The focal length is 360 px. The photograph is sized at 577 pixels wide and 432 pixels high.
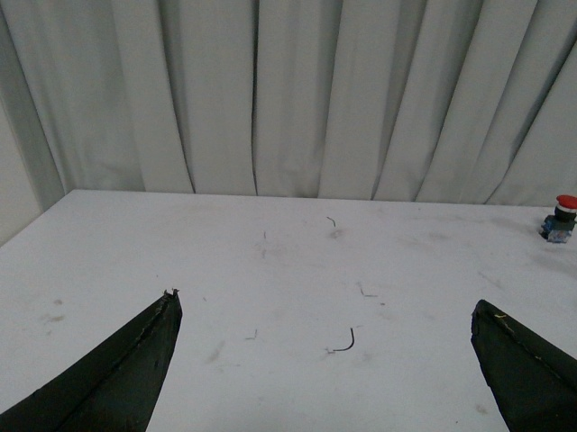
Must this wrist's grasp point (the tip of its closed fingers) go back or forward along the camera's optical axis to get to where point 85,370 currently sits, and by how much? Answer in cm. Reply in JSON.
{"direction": "back", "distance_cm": 3.3}

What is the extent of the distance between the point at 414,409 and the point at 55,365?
0.36 meters

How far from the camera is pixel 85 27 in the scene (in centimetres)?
52.8

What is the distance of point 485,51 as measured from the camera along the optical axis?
525mm

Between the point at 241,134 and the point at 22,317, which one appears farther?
the point at 241,134

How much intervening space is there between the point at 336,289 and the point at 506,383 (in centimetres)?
40.3

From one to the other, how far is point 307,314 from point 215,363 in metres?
0.12

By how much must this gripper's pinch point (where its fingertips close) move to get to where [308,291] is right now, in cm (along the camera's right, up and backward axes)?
(1.8, -7.2, -37.8)

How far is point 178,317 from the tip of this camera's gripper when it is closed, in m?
0.04

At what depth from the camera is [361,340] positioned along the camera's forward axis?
410 mm

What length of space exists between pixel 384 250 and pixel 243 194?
29.2cm

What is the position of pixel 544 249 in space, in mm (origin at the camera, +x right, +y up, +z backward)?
(422, -47, -586)

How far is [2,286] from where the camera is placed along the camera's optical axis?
0.47 metres

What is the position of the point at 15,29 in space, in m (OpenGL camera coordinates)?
(-0.403, 0.284, -0.527)

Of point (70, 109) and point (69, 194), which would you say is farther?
point (69, 194)

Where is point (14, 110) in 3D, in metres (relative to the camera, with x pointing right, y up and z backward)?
(-0.427, 0.173, -0.555)

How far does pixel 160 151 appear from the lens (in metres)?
0.64

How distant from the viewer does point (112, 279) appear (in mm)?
487

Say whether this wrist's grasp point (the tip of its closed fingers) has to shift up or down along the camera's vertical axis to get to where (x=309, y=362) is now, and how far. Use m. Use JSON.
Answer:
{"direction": "down", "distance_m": 0.129}

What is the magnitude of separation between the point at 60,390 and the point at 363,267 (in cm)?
48.9

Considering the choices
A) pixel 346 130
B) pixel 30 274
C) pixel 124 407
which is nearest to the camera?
pixel 124 407

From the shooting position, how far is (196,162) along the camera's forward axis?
658 millimetres

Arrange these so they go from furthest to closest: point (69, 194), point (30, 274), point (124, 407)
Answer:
point (69, 194) → point (30, 274) → point (124, 407)

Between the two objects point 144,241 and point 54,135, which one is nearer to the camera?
point 144,241

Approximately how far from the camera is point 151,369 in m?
0.08

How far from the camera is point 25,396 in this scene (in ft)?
1.11

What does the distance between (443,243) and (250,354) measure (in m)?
0.37
